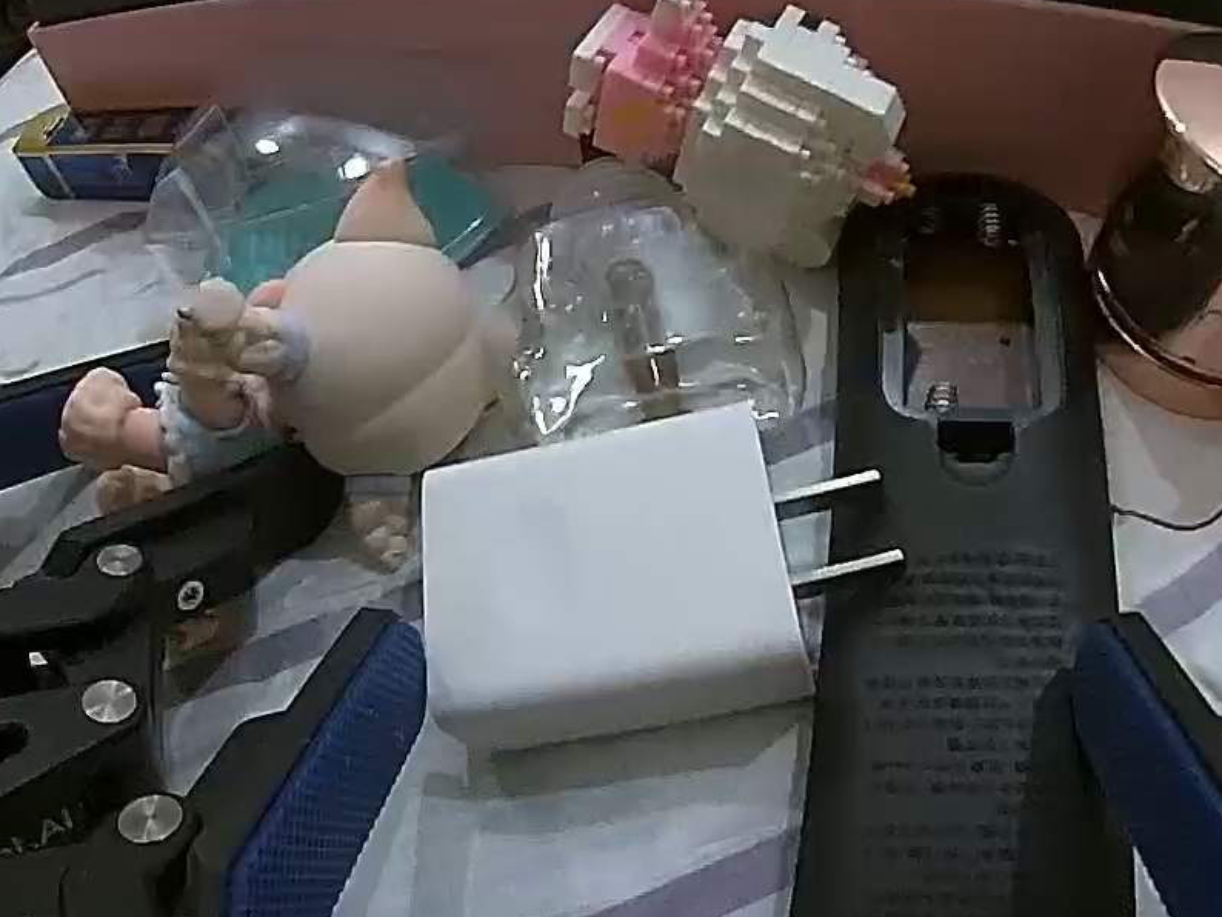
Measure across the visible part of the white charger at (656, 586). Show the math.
Actual size ≈ 3.9 cm
Endpoints: (626, 428), (682, 719)
Size in pixels = √((682 − 626)² + (719 − 428)²) = 296 px
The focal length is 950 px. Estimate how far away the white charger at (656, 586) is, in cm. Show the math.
Depth = focal length × actual size ÷ size in pixels = 950 × 3.9 ÷ 296 = 12.5 cm
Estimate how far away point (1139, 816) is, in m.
0.090
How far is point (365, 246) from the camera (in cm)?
13.8
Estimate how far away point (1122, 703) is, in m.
0.097
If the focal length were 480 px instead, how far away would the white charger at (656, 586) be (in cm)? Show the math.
Depth = focal length × actual size ÷ size in pixels = 480 × 3.9 ÷ 296 = 6.3 cm
